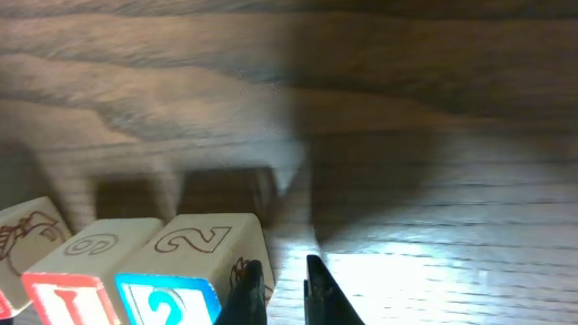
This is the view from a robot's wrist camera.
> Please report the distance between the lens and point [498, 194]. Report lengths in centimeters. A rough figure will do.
roughly 9 cm
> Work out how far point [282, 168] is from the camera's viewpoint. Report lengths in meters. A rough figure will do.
roughly 0.10 m
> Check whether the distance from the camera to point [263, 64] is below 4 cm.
no
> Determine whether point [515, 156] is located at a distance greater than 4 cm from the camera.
yes
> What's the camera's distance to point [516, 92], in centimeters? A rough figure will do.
roughly 8 cm
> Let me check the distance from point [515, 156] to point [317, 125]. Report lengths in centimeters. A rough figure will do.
roughly 5 cm
